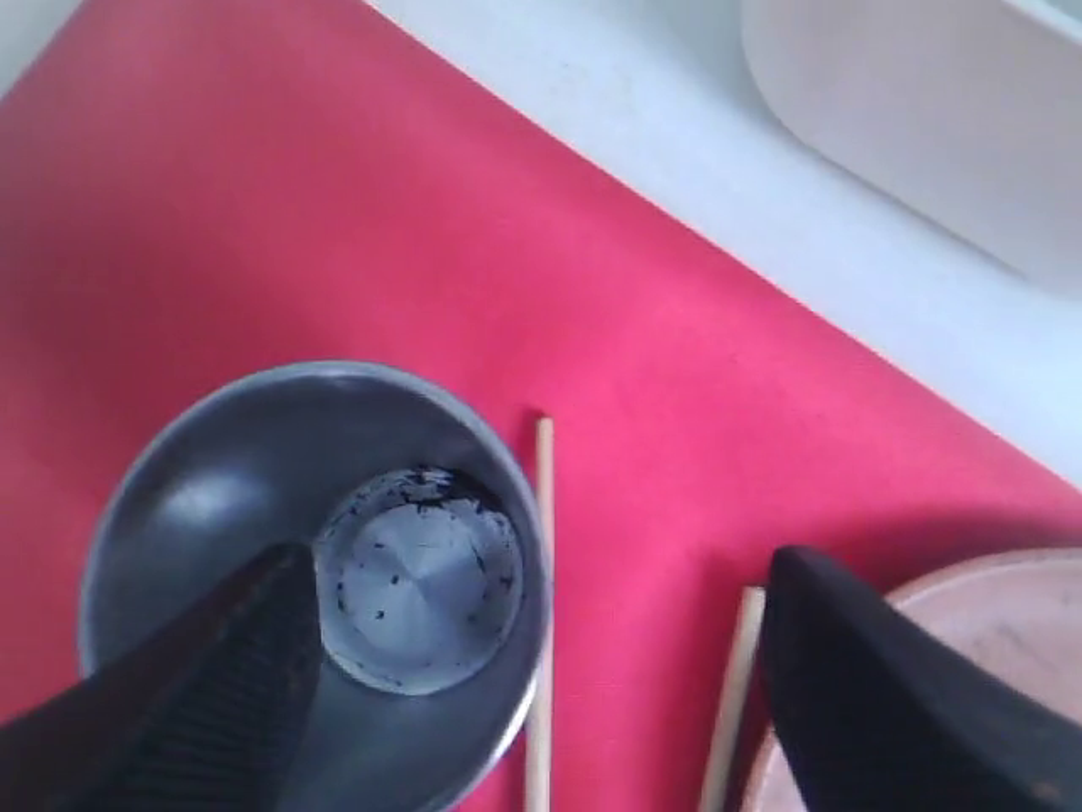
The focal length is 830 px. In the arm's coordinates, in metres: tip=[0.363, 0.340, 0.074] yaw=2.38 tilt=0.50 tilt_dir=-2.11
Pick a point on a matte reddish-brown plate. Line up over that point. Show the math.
Matte reddish-brown plate: at (1005, 609)
Where the gripper would land: (554, 596)
Offset right in the image: about 0.097 m
Offset up in the image: about -0.009 m
Image right, in the arm's axes = (cos(yaw), sin(yaw)) = (cos(2.38), sin(2.38)) = (-0.724, 0.690)
Image up, in the arm's axes = (-sin(yaw), cos(yaw)) = (-0.690, -0.724)
Move = offset right * image right + offset up * image up = 0.097 * (-0.724, 0.690) + (-0.009) * (-0.690, -0.724) = (-0.064, 0.073) m
Goal = tip + move = (0.363, 0.340) + (-0.064, 0.073) = (0.299, 0.413) m
Length of the move = sqrt((-0.064)^2 + 0.073^2) = 0.097 m
Already lined up (within 0.02 m)? 0.097 >= 0.02, so no
